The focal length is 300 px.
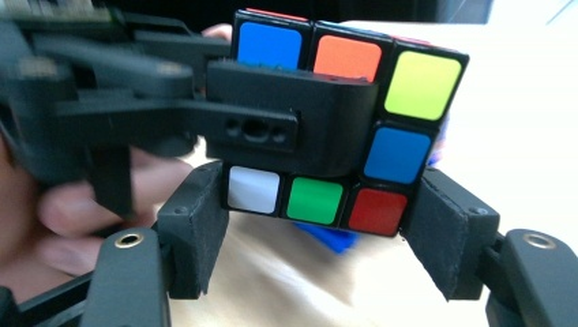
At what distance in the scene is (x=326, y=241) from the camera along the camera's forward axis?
0.543ft

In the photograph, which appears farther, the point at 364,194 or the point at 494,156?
the point at 494,156

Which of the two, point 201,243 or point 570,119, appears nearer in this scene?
point 201,243

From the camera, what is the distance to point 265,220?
0.757 feet

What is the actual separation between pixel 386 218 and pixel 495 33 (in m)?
0.439

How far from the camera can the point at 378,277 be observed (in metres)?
0.174

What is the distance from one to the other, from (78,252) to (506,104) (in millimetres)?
339

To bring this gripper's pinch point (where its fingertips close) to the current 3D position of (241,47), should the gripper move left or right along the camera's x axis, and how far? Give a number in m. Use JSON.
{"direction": "left", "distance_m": 0.020}

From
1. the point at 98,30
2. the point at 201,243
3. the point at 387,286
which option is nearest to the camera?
the point at 201,243

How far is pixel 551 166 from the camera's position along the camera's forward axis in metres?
0.207

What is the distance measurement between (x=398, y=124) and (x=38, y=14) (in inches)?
4.57

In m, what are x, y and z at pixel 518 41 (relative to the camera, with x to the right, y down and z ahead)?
(0.284, -0.150, 0.362)

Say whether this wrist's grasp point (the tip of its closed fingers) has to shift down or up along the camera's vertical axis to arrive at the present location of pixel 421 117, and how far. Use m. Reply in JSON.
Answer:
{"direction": "up", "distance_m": 0.018}

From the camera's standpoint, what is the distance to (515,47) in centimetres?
35.4

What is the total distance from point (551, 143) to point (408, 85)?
22.8cm

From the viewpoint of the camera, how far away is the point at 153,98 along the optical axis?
69 millimetres

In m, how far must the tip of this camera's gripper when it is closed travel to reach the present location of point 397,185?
0.036

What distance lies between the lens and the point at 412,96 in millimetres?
74

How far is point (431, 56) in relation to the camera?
0.070 metres

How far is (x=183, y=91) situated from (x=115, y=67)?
0.057ft

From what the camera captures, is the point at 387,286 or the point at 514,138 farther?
the point at 514,138

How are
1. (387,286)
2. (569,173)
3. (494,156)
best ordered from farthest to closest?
(494,156) > (569,173) > (387,286)

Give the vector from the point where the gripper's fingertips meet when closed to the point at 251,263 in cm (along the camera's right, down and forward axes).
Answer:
(-3.4, 6.2, 9.0)

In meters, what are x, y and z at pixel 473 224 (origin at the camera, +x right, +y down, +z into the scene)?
(0.042, 0.014, 0.066)

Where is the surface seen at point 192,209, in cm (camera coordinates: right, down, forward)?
(-2.3, 1.1, 7.0)

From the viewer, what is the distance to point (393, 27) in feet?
1.653

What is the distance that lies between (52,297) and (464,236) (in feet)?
0.296
